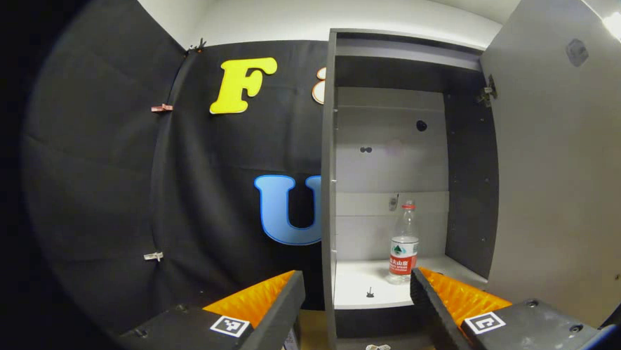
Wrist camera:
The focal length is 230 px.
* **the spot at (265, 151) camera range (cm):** 86
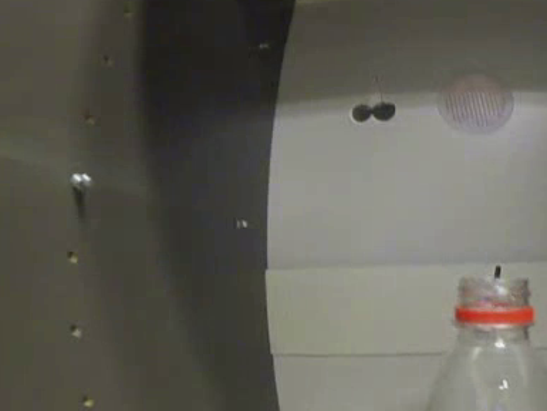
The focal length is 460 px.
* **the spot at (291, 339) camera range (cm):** 34
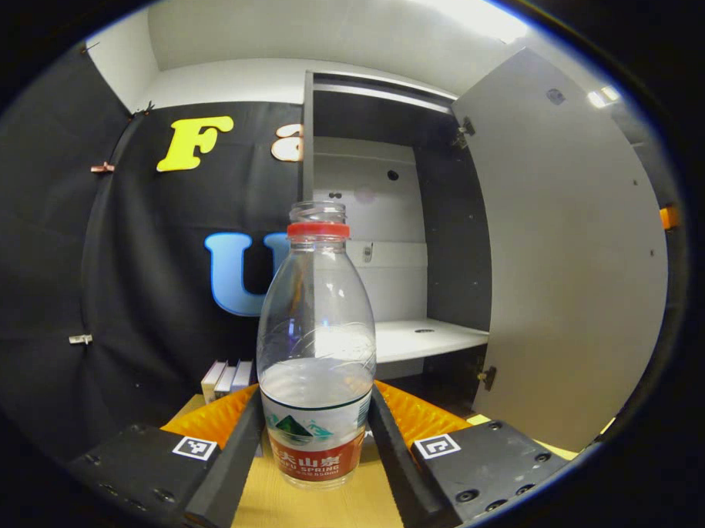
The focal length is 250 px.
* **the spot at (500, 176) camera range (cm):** 40
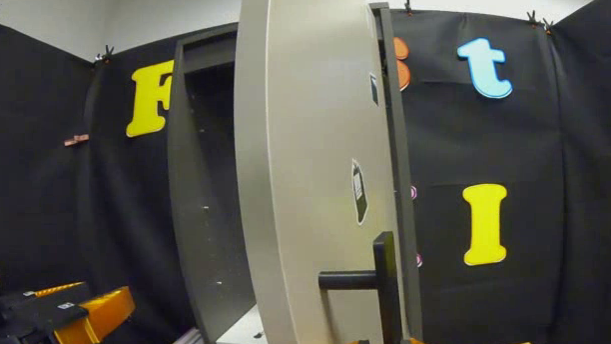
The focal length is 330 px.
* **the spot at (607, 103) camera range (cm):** 56
